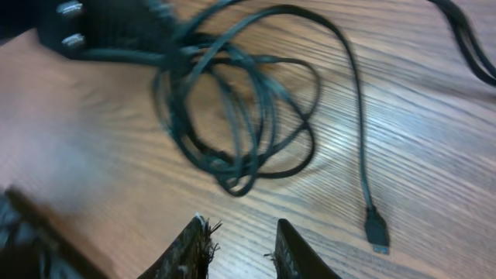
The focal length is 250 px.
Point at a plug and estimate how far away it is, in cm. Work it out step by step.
Position in the image: (376, 225)
Opposite edges: (372, 207), (380, 253)
Size in pixels = √((380 − 372)² + (253 − 207)²) = 47 px
Physical size ≈ 3.9 cm
Depth = focal length × physical size / size in pixels = 250 × 3.9 / 47 = 20.7 cm
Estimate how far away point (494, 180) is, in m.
0.189
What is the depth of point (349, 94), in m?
0.232
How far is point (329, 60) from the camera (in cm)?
24.2
